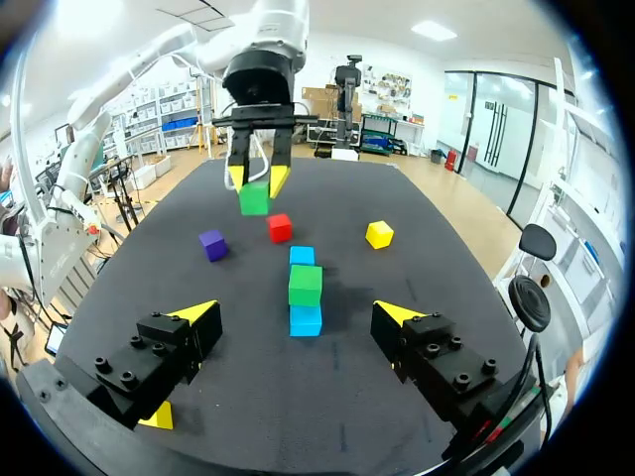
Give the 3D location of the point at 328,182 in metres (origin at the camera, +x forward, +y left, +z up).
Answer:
(0.513, -0.061, 0.120)

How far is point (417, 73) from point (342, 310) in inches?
199.07

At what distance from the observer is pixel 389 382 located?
0.15 meters

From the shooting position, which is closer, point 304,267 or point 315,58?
point 304,267

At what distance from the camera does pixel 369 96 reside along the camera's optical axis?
3539 mm

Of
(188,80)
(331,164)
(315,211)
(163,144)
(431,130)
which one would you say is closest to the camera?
(315,211)

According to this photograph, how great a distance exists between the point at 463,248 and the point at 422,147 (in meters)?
4.79

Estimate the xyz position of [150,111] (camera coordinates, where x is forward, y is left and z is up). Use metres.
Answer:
(3.119, 3.390, 2.634)

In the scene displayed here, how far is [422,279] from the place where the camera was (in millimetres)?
266

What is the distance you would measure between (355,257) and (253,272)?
148 millimetres

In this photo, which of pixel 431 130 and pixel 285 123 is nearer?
pixel 285 123

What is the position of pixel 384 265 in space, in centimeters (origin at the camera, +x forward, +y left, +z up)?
(29.1, -11.8, -5.1)

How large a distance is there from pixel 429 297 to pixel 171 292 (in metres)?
0.34

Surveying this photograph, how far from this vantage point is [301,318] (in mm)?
188

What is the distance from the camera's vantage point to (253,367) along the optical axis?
0.17m

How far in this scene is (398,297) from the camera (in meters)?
0.24

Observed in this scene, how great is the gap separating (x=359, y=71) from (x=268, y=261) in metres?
2.58

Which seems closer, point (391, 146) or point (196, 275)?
point (196, 275)

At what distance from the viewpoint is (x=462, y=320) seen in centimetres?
20.1

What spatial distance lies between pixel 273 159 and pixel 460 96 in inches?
196.54

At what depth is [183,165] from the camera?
2887 millimetres

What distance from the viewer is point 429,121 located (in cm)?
365.5

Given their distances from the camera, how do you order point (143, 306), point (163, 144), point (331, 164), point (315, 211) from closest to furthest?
point (143, 306) < point (315, 211) < point (331, 164) < point (163, 144)
